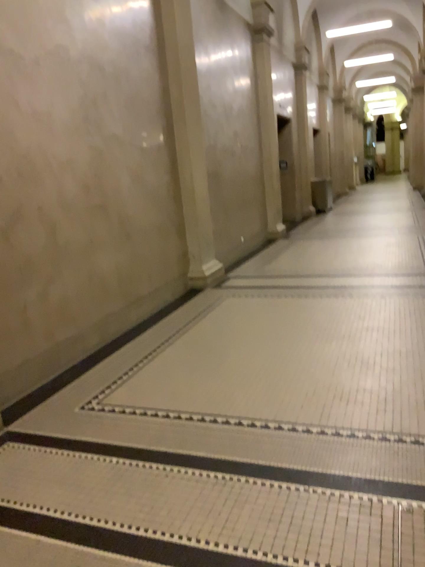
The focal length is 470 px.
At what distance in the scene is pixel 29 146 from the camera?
11.8ft

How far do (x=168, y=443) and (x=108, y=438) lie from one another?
36cm

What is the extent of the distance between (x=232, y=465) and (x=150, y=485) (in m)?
0.40

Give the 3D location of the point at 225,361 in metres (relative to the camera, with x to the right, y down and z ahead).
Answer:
(0.11, 0.63, 3.57)

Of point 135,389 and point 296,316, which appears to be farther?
point 296,316

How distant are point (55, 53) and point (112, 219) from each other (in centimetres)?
153

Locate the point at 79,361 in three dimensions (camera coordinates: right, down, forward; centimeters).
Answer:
(-108, 69, 389)

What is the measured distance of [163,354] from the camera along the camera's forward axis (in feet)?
12.5

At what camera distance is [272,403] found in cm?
288

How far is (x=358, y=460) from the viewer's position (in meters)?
2.27

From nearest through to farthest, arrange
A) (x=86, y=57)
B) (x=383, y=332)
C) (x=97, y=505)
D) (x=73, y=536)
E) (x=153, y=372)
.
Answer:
(x=73, y=536)
(x=97, y=505)
(x=153, y=372)
(x=383, y=332)
(x=86, y=57)

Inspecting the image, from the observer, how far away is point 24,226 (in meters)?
3.56

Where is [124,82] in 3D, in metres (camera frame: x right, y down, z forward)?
(-0.91, -2.02, 4.92)

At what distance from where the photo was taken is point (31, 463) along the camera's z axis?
252 centimetres

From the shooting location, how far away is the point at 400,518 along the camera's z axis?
73.8 inches

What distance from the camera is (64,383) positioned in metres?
3.49

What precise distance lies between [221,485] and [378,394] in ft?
3.92

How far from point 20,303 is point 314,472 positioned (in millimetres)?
2414

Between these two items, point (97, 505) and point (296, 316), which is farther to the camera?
point (296, 316)

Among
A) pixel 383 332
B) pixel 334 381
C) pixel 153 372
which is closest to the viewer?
pixel 334 381

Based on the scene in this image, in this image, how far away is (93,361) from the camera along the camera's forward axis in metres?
3.85

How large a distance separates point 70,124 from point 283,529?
11.6 feet
